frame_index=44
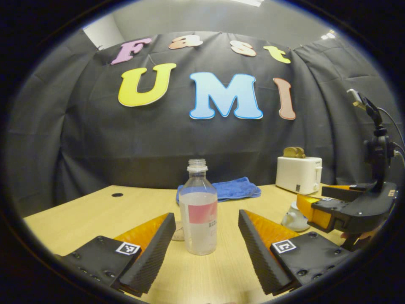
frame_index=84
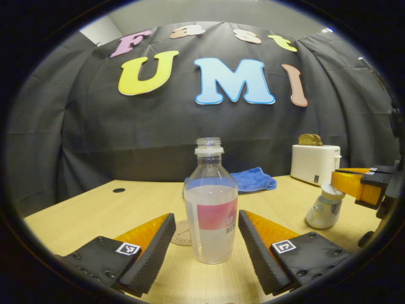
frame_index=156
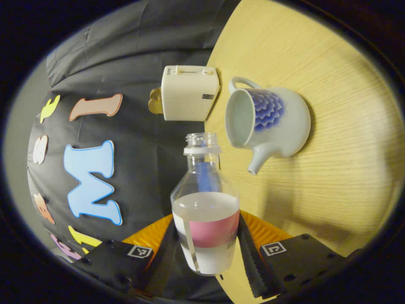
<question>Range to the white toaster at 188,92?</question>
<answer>13.7in</answer>
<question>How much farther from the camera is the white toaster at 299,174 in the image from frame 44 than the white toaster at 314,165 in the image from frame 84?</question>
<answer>2.8in</answer>
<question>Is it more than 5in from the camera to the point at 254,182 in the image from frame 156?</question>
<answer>yep</answer>
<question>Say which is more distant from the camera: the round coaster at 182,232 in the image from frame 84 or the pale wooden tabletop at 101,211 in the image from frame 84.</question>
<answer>the pale wooden tabletop</answer>
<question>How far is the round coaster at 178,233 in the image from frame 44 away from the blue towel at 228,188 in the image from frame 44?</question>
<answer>13.9in</answer>
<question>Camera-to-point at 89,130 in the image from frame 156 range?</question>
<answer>17.9in</answer>
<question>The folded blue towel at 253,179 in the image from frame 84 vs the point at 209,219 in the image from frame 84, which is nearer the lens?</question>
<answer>the point at 209,219 in the image from frame 84</answer>
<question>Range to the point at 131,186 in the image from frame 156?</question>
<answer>18.1in</answer>
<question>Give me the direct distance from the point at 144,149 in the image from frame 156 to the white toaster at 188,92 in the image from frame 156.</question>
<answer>11.7in</answer>
